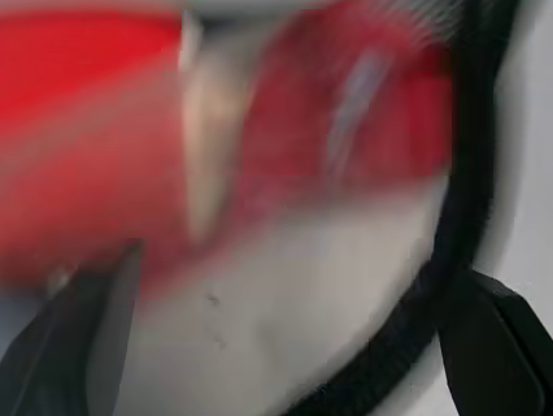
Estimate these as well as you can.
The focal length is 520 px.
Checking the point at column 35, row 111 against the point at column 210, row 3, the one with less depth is the point at column 35, row 111.
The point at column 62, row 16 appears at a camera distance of 255 millimeters.
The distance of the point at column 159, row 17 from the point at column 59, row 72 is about 58 millimeters.
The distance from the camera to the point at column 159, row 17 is 263 millimeters.
